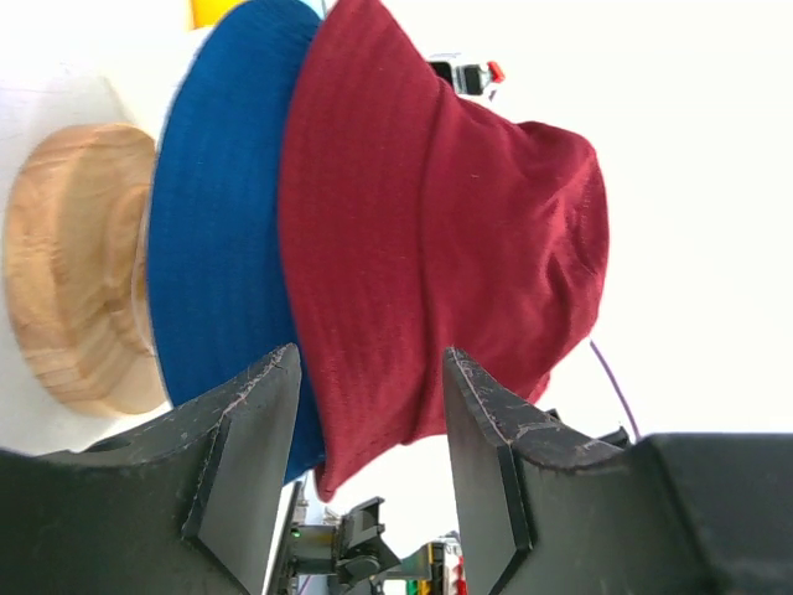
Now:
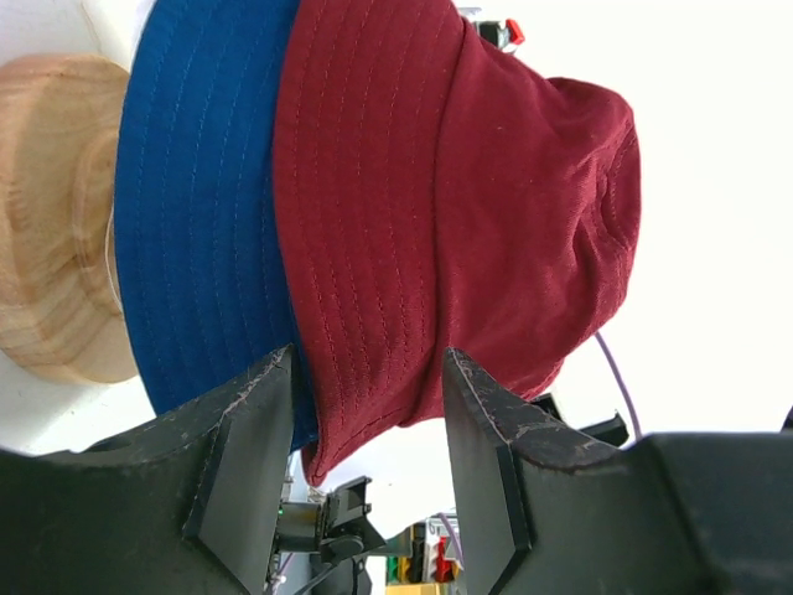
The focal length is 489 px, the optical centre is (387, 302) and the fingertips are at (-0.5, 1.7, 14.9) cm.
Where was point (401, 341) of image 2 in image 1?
[396, 367]
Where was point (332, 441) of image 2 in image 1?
[339, 458]
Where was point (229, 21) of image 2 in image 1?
[239, 100]
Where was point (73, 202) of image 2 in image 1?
[104, 255]
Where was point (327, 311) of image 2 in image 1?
[330, 344]
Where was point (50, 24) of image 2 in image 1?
[80, 99]
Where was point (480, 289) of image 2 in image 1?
[464, 318]
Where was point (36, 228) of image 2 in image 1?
[74, 280]
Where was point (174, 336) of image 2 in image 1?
[196, 371]
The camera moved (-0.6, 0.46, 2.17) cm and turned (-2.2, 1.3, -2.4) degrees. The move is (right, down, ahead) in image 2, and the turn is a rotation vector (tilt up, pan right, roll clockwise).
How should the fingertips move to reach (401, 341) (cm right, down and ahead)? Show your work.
Same point in image 1: (396, 367)
Lens distortion: small
Without the rotation = (396, 367) rotated by (2.2, -1.3, 2.4) degrees = (383, 348)
Disparity in x = 383 - 401 = -18 px
Pixels from centre = 383 - 387 = -4 px
Depth = (focal length * move right - pixels from centre * move ahead) / disparity = (489 * (-0.6) - (-4) * 2.17) / (-18) = (-293.4 - (-8.68)) / (-18) = -284.72 / (-18) = 15.8 cm
Right of the camera = (x - centre x) * depth / focal length = (401 - 387) * 15.8 / 489 = 0.5 cm
Down from the camera = (y - centre y) * depth / focal length = (341 - 302) * 15.8 / 489 = 1.3 cm
Offset = (right, down, depth) - fingertips = (0.5, 1.3, 15.8) - (-0.5, 1.7, 14.9) = (1.0, -0.4, 0.9) cm
If I closed now, would that point be between the fingertips? maybe
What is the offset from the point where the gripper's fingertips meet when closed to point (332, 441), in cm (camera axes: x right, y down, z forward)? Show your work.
Same point in image 1: (339, 458)
Lens distortion: small
Without the rotation = (339, 458) rotated by (2.2, -1.3, 2.4) degrees = (322, 436)
Disparity in x = 322 - 332 = -10 px
Pixels from centre = 322 - 387 = -65 px
Depth = (focal length * move right - pixels from centre * move ahead) / disparity = (489 * (-0.6) - (-65) * 2.17) / (-10) = (-293.4 - (-141.05)) / (-10) = -152.35 / (-10) = 15.2 cm
Right of the camera = (x - centre x) * depth / focal length = (332 - 387) * 15.2 / 489 = -1.7 cm
Down from the camera = (y - centre y) * depth / focal length = (441 - 302) * 15.2 / 489 = 4.3 cm
Offset = (right, down, depth) - fingertips = (-1.7, 4.3, 15.2) - (-0.5, 1.7, 14.9) = (-1.2, 2.6, 0.3) cm
If I closed now, would that point be between the fingertips? no
